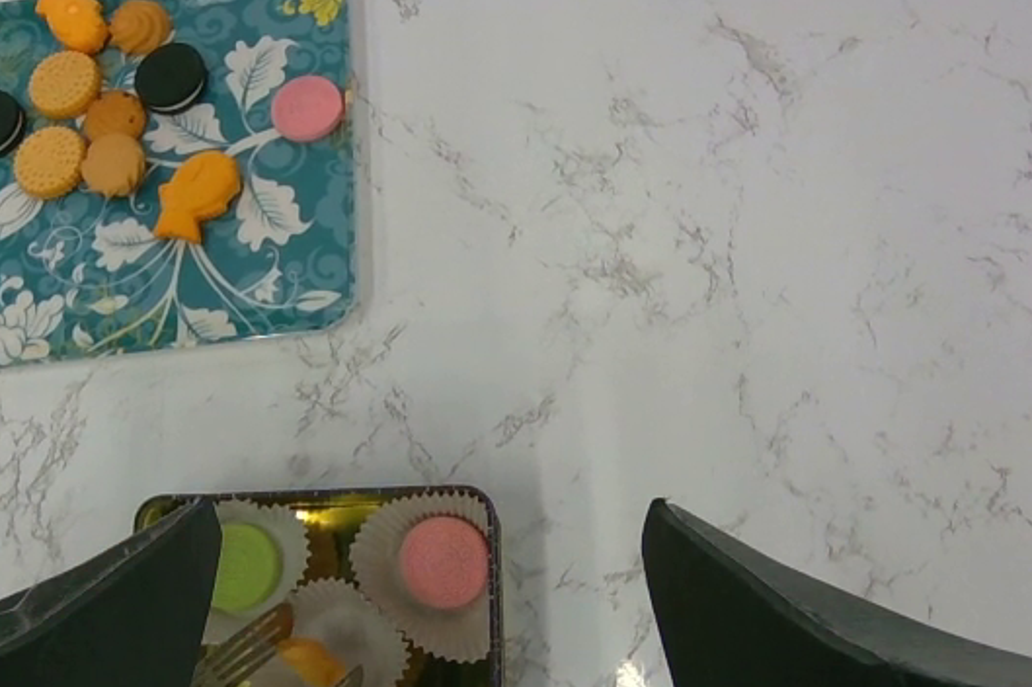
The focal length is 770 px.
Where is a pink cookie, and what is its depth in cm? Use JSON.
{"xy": [445, 557], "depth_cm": 37.1}
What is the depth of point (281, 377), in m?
0.426
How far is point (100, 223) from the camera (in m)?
0.465
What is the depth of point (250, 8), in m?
0.494
